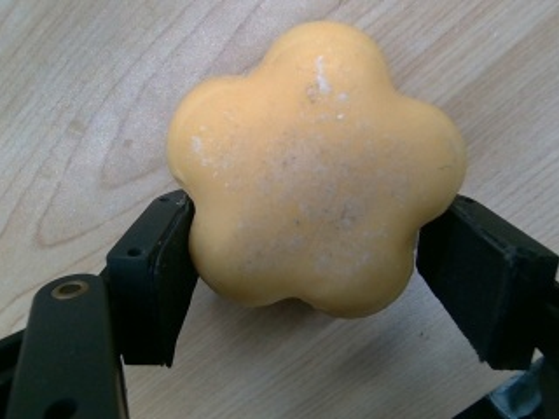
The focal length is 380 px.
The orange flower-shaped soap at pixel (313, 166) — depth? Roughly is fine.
7 cm.
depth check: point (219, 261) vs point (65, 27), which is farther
Point (65, 27).
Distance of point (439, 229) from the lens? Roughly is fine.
8 cm.
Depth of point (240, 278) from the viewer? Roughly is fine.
7 cm.
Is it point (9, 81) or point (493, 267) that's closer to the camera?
Point (493, 267).
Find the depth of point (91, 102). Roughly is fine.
11 cm.
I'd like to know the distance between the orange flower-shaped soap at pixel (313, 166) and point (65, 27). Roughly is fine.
9 cm.
